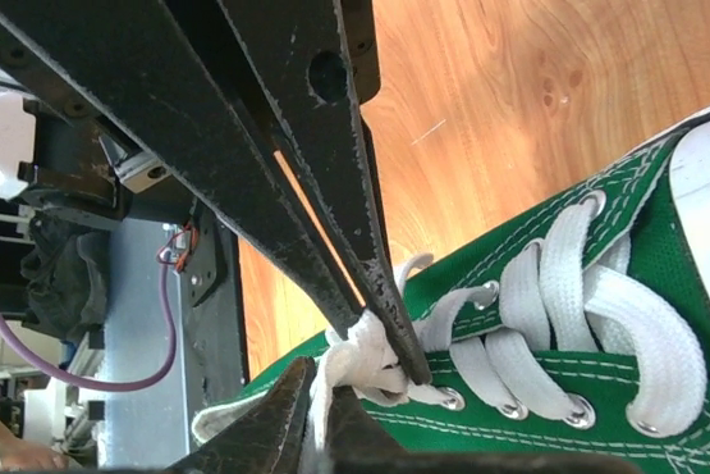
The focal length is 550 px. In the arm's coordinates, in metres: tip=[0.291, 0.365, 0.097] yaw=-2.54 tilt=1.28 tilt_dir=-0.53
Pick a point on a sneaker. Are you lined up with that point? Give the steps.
Sneaker: at (649, 329)
Going straight down, the gripper lands at: (516, 376)
Offset right in the picture: about 0.074 m
Offset up in the picture: about 0.005 m
Picture right, in the arm's axes = (cos(yaw), sin(yaw)) = (cos(-2.54), sin(-2.54)) = (-0.824, -0.566)
Picture up, in the arm's axes = (-sin(yaw), cos(yaw)) = (0.566, -0.824)
Move = offset right * picture right + offset up * picture up = 0.074 * (-0.824, -0.566) + 0.005 * (0.566, -0.824) = (-0.058, -0.046) m
Target = tip + move = (0.291, 0.365) + (-0.058, -0.046) = (0.233, 0.319) m
Distance to move = sqrt((-0.058)^2 + (-0.046)^2) = 0.074 m
Lined up (within 0.02 m)? 0.074 >= 0.02, so no
